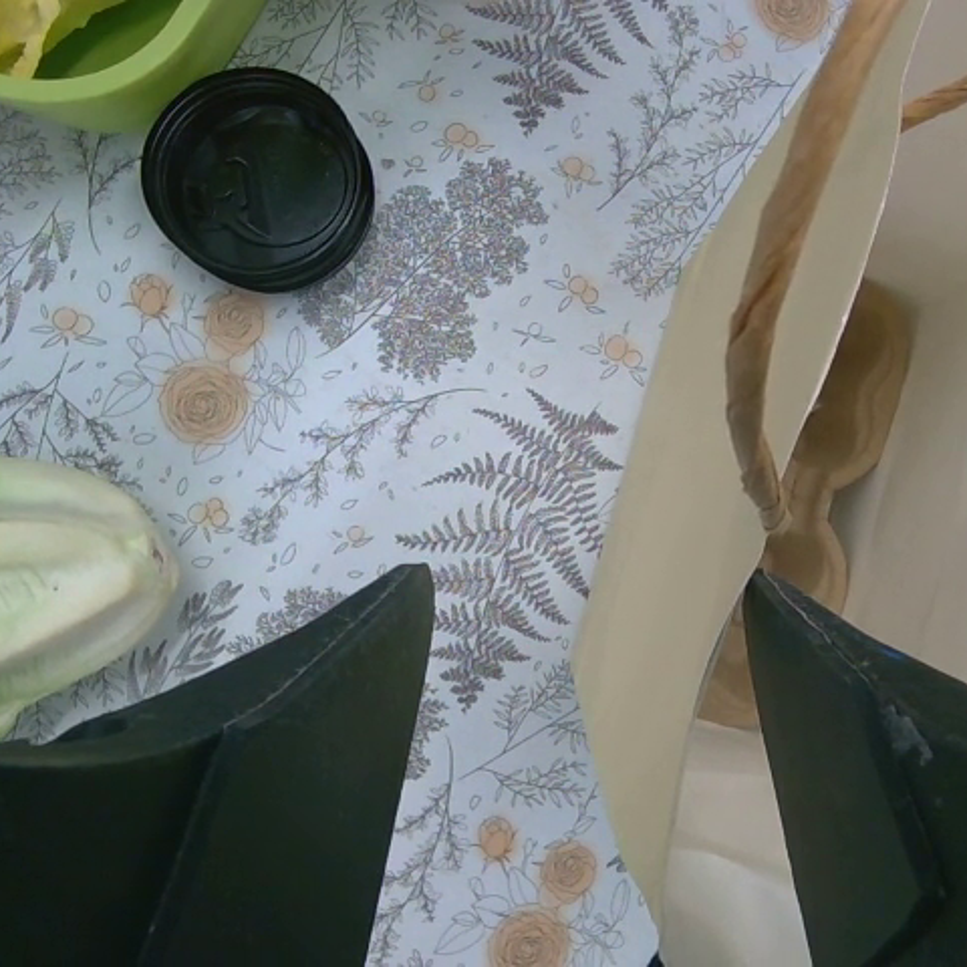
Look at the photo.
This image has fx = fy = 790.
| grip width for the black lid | 9.7cm. |
